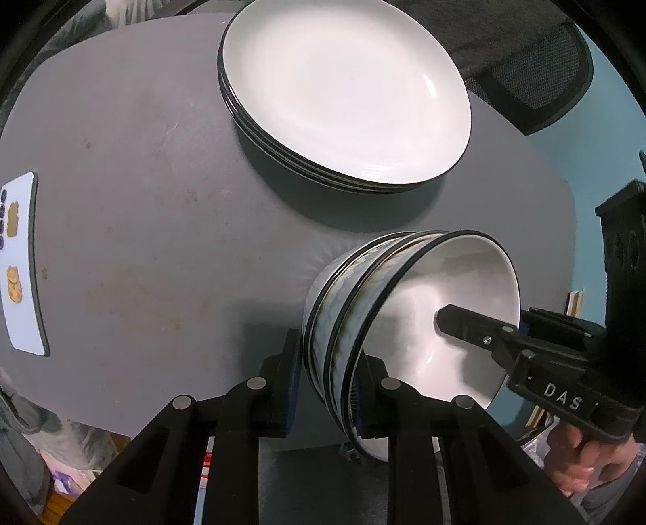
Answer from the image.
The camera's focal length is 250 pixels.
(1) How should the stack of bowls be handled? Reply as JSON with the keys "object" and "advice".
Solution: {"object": "stack of bowls", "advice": "Grip it firmly but gently, keep the bowls nested together and set them down slowly so they don't chip."}
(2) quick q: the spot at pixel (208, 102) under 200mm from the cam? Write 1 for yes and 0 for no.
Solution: 1
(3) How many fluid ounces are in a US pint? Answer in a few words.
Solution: 16 US fluid ounces
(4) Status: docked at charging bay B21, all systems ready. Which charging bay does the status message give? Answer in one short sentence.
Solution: The charging bay is B21.
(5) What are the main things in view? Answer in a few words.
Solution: Plates, bowls, a phone, a table, grippers, a hand
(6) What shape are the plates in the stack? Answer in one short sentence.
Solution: The plates are round.
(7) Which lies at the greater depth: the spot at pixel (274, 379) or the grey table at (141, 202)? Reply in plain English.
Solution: The grey table at (141, 202) is the farther one.
